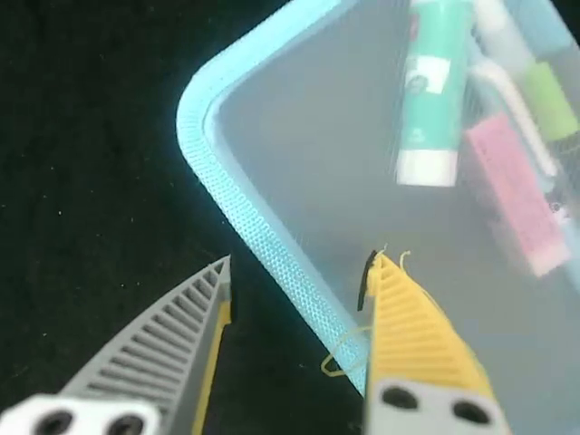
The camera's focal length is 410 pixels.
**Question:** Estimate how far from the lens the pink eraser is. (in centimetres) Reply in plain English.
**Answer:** About 15.8 cm from the camera.

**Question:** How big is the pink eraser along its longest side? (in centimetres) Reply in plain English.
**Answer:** around 6.3 cm

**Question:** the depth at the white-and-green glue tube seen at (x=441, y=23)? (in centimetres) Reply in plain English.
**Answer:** 15.0 cm.

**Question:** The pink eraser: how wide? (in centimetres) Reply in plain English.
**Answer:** 1.8 cm wide.

